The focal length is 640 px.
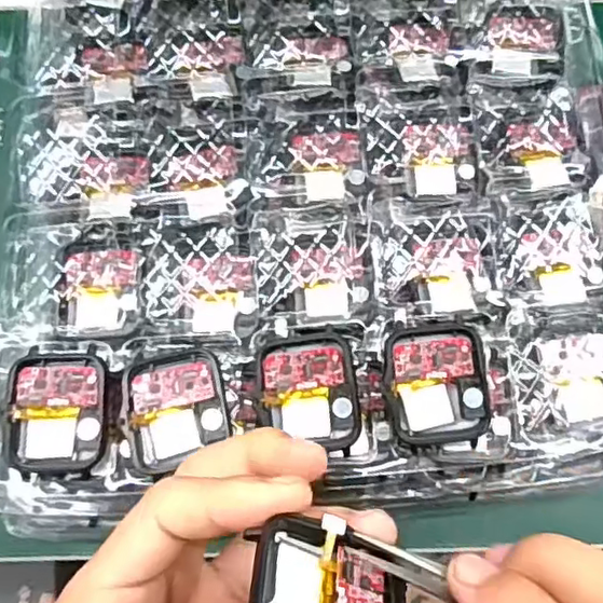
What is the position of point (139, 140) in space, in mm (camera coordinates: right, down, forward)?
(-71, -71, 282)

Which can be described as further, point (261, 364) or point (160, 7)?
point (160, 7)

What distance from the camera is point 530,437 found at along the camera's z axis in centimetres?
24.7

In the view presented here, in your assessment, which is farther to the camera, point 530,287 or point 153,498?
point 530,287

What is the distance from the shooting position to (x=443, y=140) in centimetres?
27.5

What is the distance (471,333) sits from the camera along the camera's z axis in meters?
0.24

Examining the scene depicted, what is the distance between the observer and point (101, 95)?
28.6 centimetres

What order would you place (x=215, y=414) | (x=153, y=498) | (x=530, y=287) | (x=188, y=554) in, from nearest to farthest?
(x=153, y=498) < (x=188, y=554) < (x=215, y=414) < (x=530, y=287)

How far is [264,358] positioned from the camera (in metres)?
0.25

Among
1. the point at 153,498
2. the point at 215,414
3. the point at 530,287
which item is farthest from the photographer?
the point at 530,287

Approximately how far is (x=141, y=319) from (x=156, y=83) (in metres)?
0.11

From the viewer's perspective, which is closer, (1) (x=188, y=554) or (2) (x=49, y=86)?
(1) (x=188, y=554)

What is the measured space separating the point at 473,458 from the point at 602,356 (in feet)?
0.21

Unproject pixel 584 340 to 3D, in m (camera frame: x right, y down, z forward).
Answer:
(0.112, 0.015, 0.250)

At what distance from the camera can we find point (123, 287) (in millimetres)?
273

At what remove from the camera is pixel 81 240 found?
0.27m

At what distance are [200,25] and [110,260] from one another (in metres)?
0.12

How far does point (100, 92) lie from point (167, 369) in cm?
13.2

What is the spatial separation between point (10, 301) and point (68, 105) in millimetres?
91

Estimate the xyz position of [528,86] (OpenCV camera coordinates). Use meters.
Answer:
(0.101, -0.095, 0.276)

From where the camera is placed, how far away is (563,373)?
250 millimetres

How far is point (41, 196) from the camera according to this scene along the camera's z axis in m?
0.28

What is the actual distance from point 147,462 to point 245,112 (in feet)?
0.50
